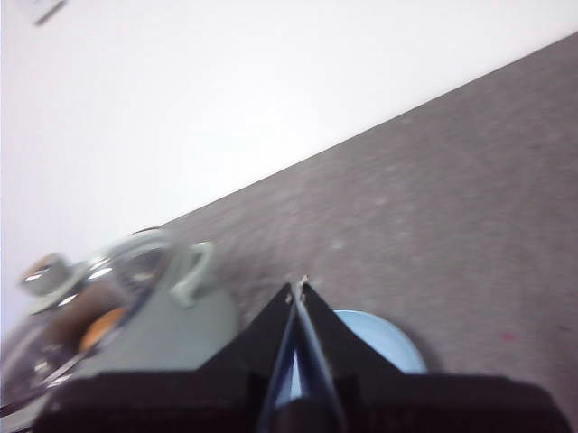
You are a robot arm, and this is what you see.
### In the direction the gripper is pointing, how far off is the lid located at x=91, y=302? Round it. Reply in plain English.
To be level with the lid located at x=91, y=302, the gripper must still advance 30 cm.

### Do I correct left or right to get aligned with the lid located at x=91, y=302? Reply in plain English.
Relative to my fingers, the lid located at x=91, y=302 is on my left.

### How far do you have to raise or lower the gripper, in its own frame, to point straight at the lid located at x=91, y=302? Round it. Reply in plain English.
The TCP, moving up or down in the gripper frame to center on the lid located at x=91, y=302, needs to go 20 cm down.

